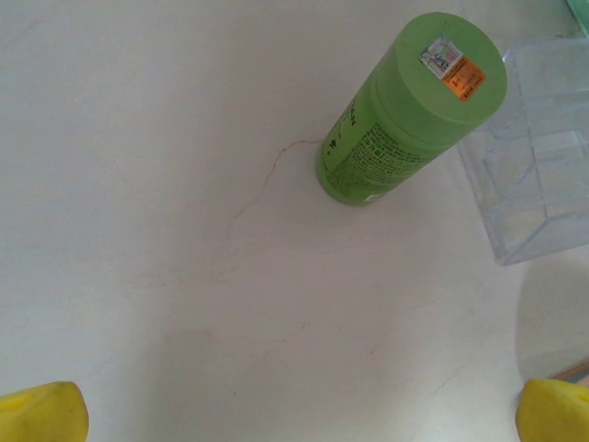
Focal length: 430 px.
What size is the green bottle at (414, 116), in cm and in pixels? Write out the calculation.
Physical size ≈ 11.1 cm
Endpoints: (351, 204), (479, 29)
Apparent size = √((479 − 351)² + (204 − 29)²) = 217 px
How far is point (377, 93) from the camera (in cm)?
17.7
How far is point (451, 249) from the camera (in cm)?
27.2
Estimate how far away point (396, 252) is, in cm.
26.3
